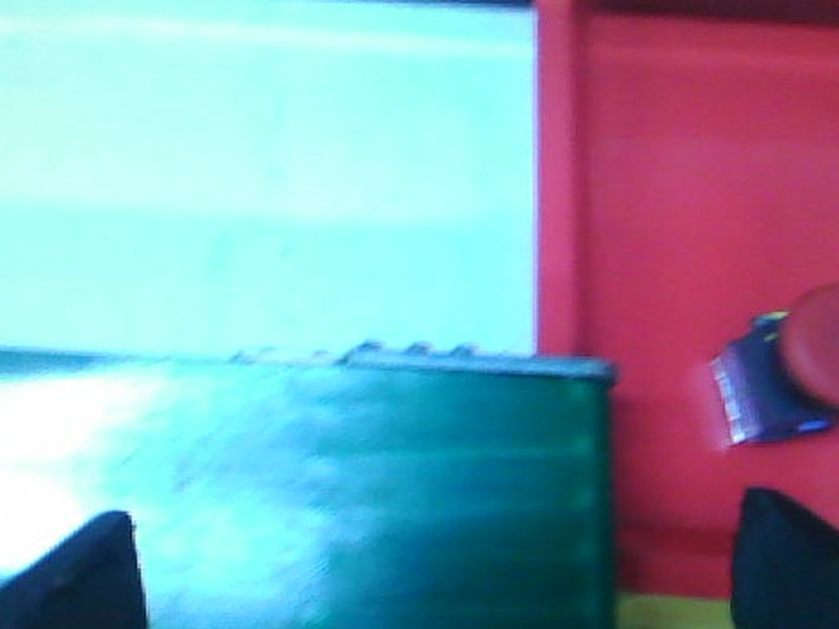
- Quick one: is the red tray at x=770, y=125 leftward of the tool tip?
- No
- Robot self-check: advance 60 centimeters in gripper direction; still short of the red tray?
- No
- In the wrist camera, up or down from the end effector centerline, how far is the red tray in cm?
- Roughly 2 centimeters up.
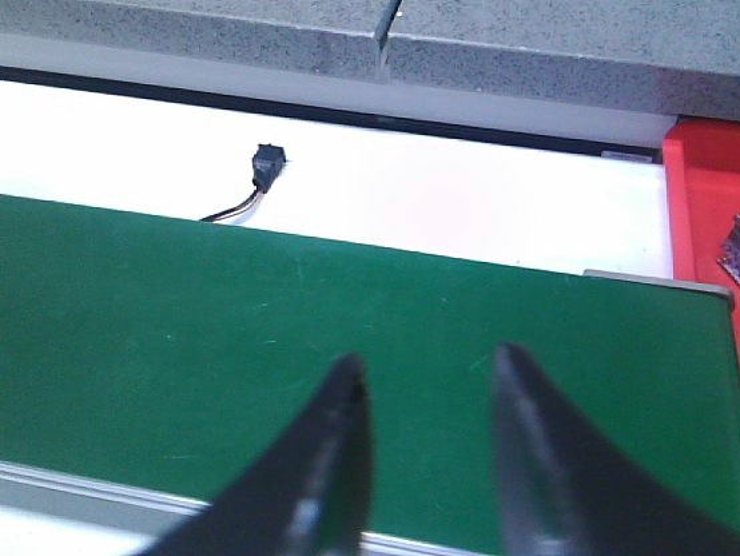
- Quick one: is the small black connector at x=269, y=161 leftward of the tool tip?
- Yes
- Robot self-check: advance 20 centimeters in gripper direction; still short of the red tray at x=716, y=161?
- Yes
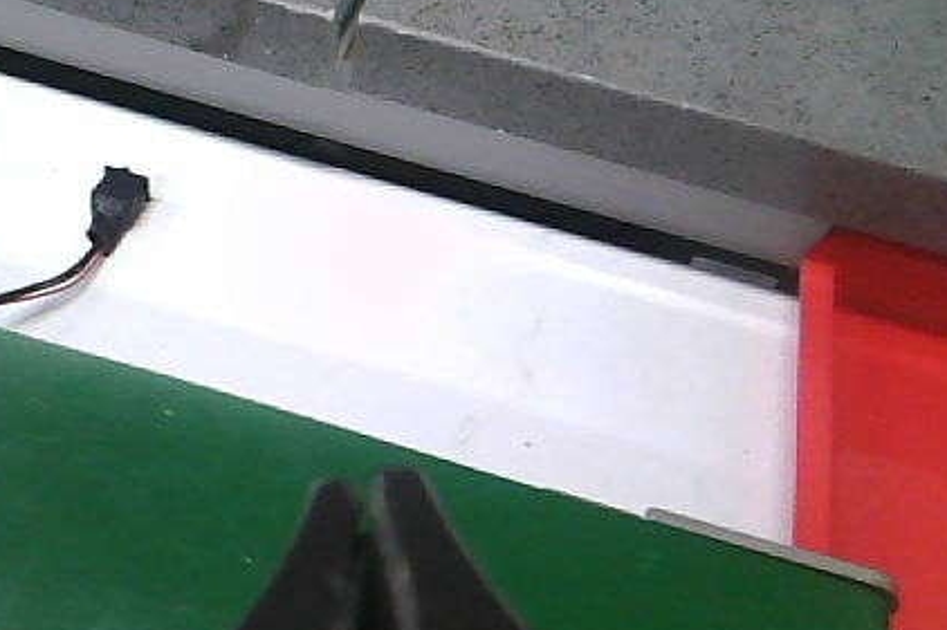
- Quick one: is the red tray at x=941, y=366 leftward of the tool tip?
- No
- Robot self-check: advance 75 centimeters in gripper direction; still short of the red tray?
- No
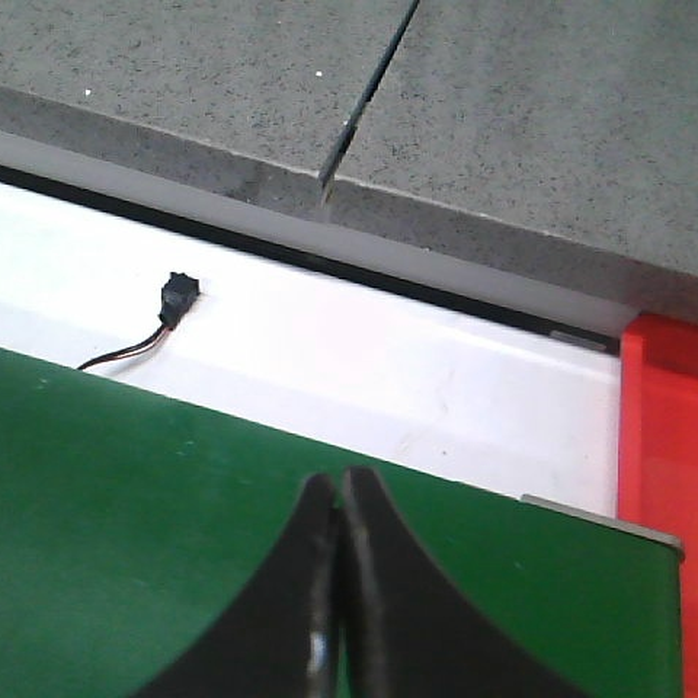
- Quick one: is the small black connector at x=182, y=290 leftward of the tool tip?
- Yes
- Robot self-check: advance 63 centimeters in gripper direction; still short of the small black connector at x=182, y=290?
- No
